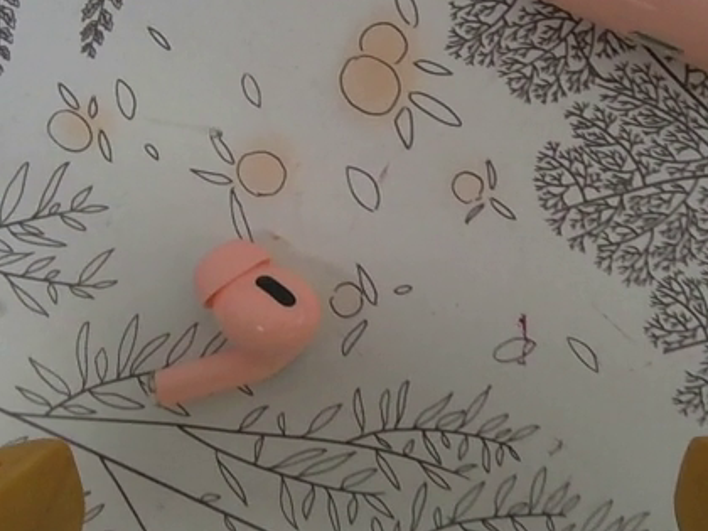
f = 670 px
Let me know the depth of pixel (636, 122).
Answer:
4.5 inches
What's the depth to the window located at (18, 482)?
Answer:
not in the image
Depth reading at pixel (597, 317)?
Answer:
4.5 inches
